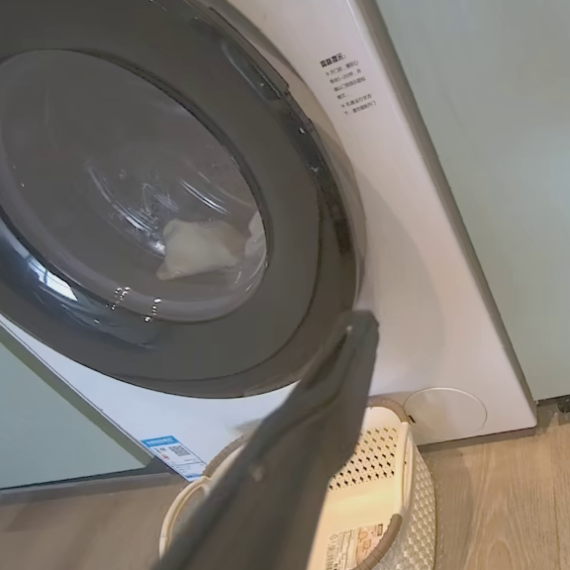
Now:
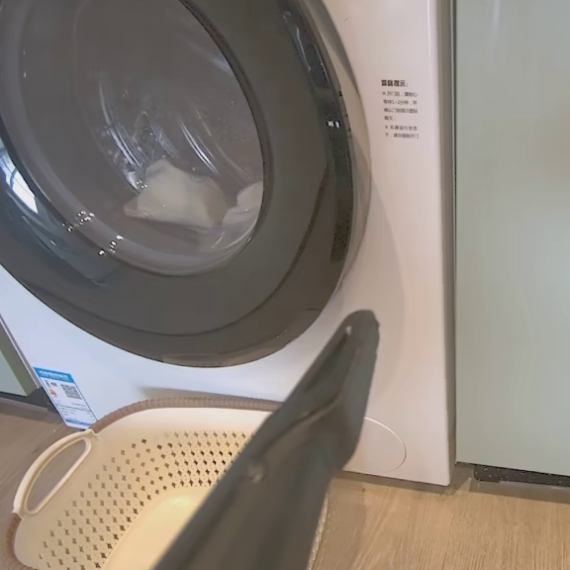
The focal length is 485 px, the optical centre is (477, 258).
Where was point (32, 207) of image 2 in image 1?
[69, 296]
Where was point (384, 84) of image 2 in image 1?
[324, 65]
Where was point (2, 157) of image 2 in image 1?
[31, 261]
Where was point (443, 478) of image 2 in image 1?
[530, 420]
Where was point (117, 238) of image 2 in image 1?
[156, 302]
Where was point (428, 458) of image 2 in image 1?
[509, 407]
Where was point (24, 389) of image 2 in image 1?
[142, 462]
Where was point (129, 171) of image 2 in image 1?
[154, 242]
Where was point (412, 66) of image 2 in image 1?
[342, 37]
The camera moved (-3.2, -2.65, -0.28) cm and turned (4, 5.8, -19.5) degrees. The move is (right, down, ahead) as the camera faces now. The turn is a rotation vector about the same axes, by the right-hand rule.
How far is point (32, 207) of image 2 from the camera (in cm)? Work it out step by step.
Same point in image 1: (69, 296)
Lens distortion: too large to triangulate
Depth by eye ~ 49.4 cm
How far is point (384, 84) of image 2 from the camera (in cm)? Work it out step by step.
Same point in image 1: (324, 65)
Lens distortion: small
With the camera's turn undone = (324, 65) rotated by (-4, -5.8, 19.5) degrees = (343, 50)
Shift in x = 343 - 384 = -41 px
Pixels from centre = 343 - 477 = -134 px
Depth = (focal length * move right - pixels from centre * move ahead) / shift = (485 * (-3.2) - (-134) * (-0.28)) / (-41) = (-1552 - 37.52) / (-41) = -1589.52 / (-41) = 38.8 cm
